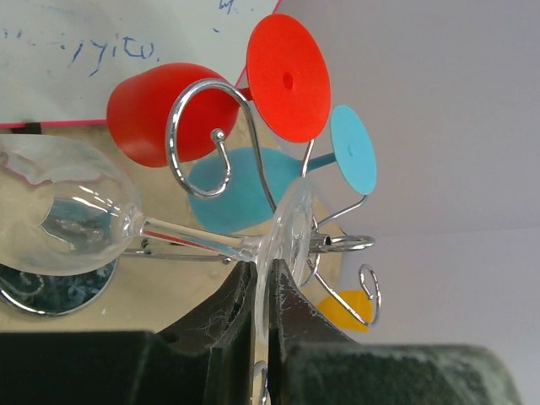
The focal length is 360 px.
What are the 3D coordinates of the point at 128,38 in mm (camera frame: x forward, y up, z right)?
(388, 173, -149)

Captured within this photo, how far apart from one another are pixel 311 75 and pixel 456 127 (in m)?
0.553

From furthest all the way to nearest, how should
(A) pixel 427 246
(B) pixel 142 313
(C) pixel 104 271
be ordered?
1. (A) pixel 427 246
2. (B) pixel 142 313
3. (C) pixel 104 271

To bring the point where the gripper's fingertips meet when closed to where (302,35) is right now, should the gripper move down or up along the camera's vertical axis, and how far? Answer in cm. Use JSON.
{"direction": "up", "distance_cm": 12.8}

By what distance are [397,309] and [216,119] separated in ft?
2.710

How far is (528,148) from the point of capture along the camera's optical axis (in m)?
0.662

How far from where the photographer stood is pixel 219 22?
464 millimetres

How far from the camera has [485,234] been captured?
3.016 ft

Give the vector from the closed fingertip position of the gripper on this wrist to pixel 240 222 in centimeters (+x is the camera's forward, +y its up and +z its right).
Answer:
(20.1, 0.7, -2.6)

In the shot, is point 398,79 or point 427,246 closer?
point 398,79

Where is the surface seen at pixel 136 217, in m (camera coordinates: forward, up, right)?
(0.170, -0.007, -0.062)

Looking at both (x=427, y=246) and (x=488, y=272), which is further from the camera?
(x=427, y=246)

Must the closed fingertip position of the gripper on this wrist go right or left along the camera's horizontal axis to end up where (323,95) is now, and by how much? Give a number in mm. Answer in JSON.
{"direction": "right", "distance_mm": 36}

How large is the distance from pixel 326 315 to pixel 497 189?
0.467 metres

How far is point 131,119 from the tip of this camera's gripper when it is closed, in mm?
196

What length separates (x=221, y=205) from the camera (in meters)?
0.346

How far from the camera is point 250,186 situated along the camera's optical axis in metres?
0.330

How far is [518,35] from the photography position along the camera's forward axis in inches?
19.80

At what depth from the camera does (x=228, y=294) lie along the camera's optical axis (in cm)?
10.1

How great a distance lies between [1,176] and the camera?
0.507 feet

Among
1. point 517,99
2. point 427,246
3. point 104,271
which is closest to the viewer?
point 104,271

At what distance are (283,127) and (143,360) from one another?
0.181m

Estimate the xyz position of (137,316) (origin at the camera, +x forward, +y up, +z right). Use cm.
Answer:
(49.1, -15.4, -17.7)

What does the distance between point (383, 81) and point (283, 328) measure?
0.634 meters

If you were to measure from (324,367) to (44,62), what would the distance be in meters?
0.405

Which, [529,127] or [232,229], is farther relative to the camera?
[529,127]

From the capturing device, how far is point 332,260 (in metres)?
1.022
